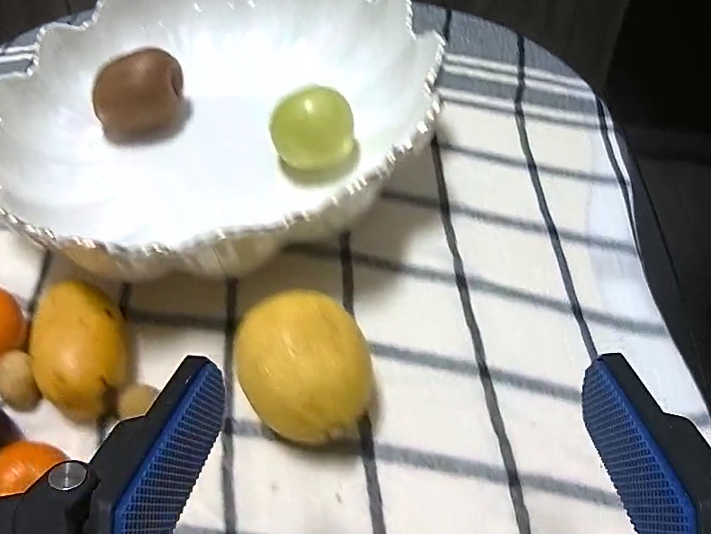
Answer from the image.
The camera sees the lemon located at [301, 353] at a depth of 19.5 centimetres.
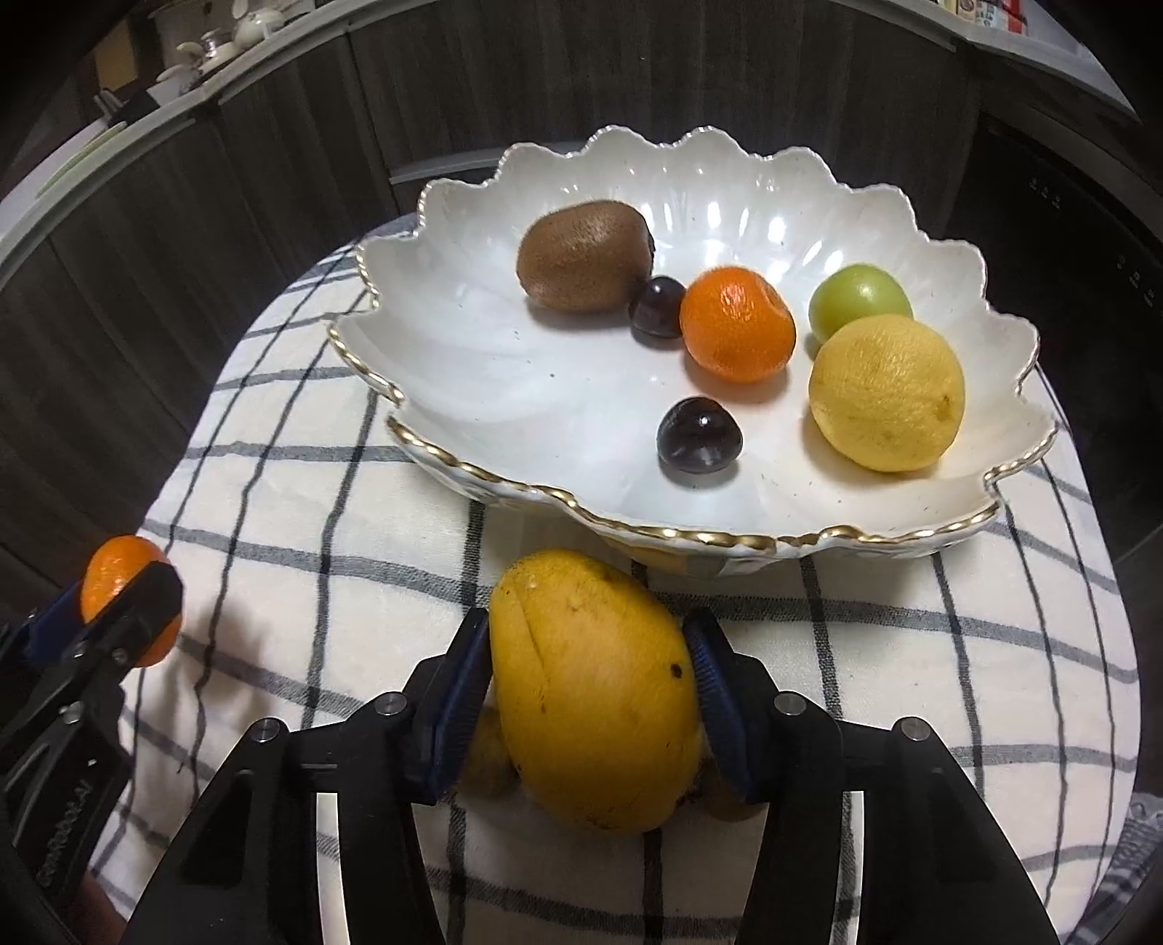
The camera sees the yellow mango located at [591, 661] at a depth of 9.1 centimetres.
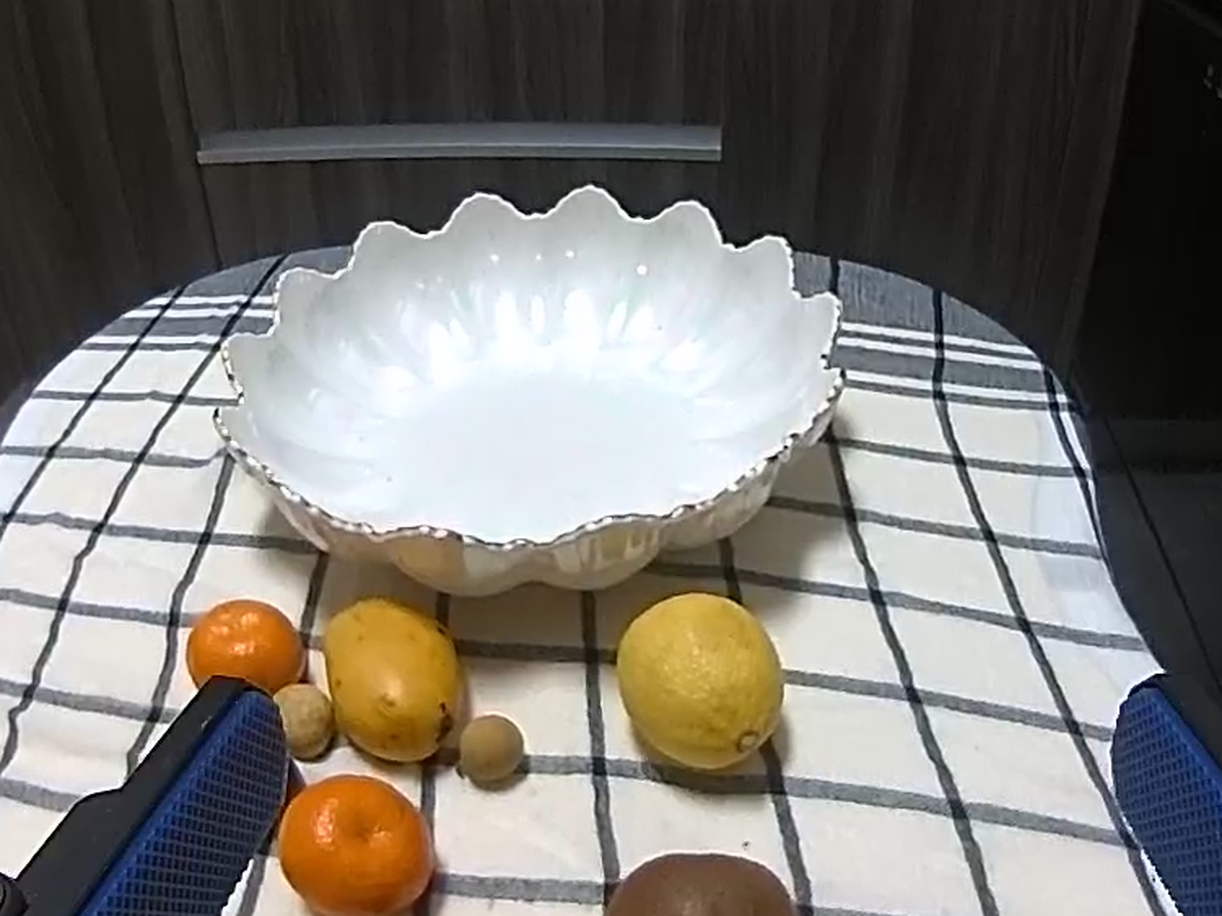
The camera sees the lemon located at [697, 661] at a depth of 31.2 centimetres.
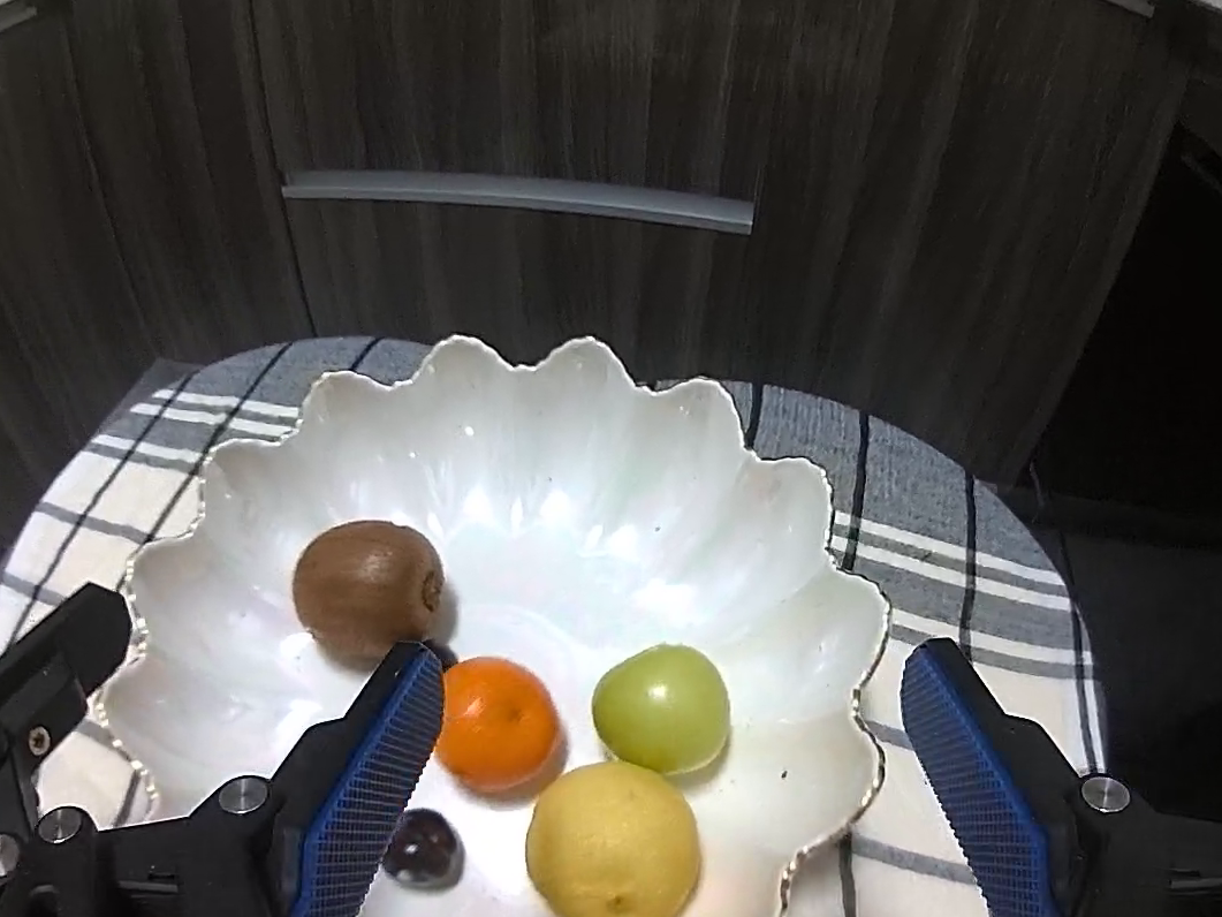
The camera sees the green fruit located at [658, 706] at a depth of 21.9 centimetres.
